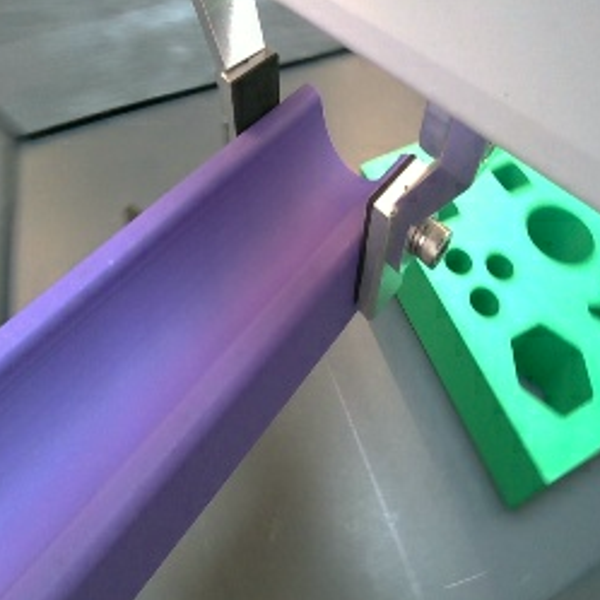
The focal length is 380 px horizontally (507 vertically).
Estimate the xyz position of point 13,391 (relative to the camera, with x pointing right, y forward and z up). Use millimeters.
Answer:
(-81, 104, -19)

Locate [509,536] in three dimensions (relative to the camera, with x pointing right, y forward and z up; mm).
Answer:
(140, 251, -119)

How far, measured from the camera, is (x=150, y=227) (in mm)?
125

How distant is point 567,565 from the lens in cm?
24.4

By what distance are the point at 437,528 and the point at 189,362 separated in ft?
0.695

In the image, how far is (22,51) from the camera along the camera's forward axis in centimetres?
42.2

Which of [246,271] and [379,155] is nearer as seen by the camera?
[246,271]

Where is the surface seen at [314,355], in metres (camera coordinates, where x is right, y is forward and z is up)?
(0.005, 0.134, -0.015)

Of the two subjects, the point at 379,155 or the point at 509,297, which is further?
the point at 379,155

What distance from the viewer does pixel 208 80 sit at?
18.63 inches

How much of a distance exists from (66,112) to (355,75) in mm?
360

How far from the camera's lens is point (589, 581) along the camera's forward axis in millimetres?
234

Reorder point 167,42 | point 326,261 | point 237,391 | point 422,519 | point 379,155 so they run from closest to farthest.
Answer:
point 237,391 < point 326,261 < point 422,519 < point 379,155 < point 167,42

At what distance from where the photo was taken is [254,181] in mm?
145

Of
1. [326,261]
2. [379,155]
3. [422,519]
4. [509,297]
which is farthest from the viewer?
[379,155]

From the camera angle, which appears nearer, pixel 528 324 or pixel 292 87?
pixel 528 324

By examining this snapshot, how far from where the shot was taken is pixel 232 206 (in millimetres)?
140

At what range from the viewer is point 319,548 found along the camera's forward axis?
0.247 m

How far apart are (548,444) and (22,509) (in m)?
0.260

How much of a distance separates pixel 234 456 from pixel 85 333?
0.054 meters

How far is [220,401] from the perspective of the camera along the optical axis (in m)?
0.100

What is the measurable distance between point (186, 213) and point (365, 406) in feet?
0.665

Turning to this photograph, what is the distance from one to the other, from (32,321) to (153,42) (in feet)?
1.425
